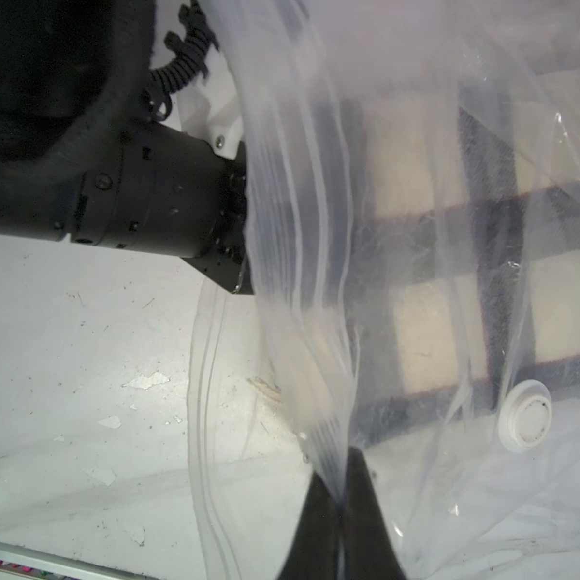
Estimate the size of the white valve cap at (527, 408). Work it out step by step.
Physical span: about 6.0 cm
Edge pixels: (517, 452), (534, 380)
Span in the image = sqrt((534 - 517)^2 + (452 - 380)^2) = 74 px
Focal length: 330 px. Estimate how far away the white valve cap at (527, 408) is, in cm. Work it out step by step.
Distance from the camera = focal length * physical span / span in the image = 330 * 6.0 / 74 = 26.8 cm
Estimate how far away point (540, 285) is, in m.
0.259
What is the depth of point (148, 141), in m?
0.136
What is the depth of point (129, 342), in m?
0.279
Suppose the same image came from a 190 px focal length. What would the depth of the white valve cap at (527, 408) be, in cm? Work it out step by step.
Distance from the camera = focal length * physical span / span in the image = 190 * 6.0 / 74 = 15.4 cm
